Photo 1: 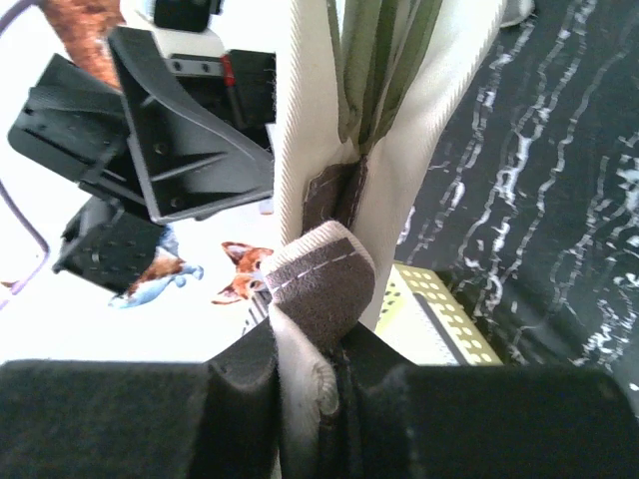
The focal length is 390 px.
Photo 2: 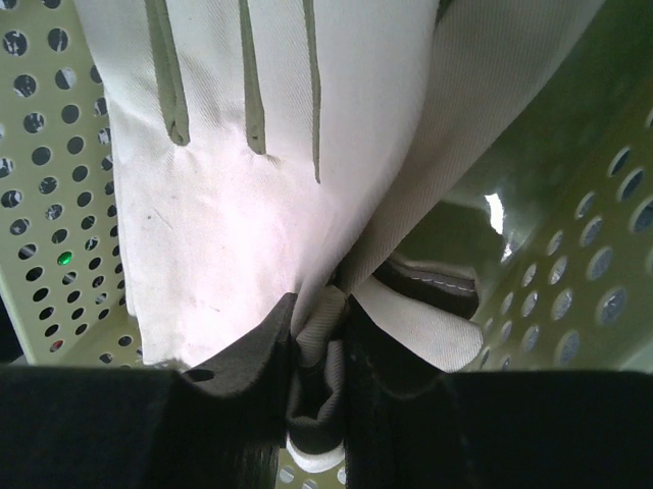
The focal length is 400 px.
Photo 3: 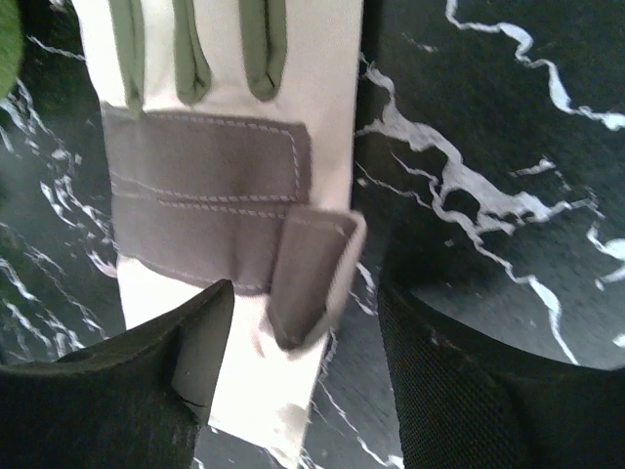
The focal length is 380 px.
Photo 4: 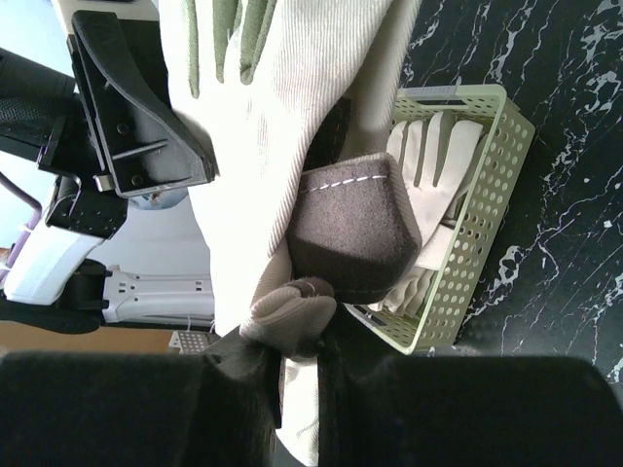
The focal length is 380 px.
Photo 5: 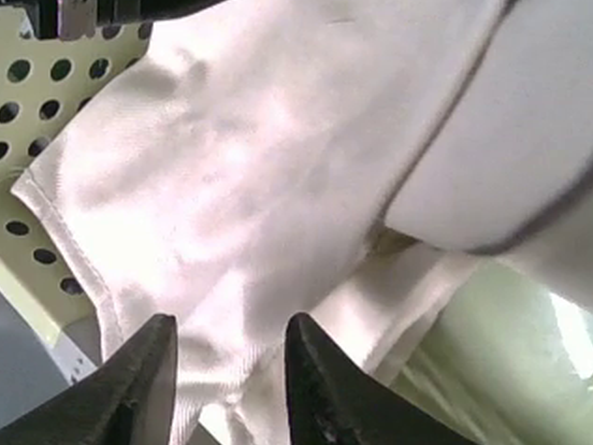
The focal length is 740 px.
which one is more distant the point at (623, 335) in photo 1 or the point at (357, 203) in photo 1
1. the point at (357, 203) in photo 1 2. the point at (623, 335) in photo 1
2
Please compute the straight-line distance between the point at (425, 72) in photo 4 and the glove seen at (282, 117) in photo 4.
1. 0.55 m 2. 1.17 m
1
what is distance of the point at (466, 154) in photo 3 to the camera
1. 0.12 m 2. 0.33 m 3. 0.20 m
1
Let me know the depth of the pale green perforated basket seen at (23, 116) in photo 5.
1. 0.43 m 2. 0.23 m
2
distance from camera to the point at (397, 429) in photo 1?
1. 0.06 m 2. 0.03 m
2
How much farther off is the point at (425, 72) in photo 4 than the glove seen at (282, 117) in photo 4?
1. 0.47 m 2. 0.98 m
1
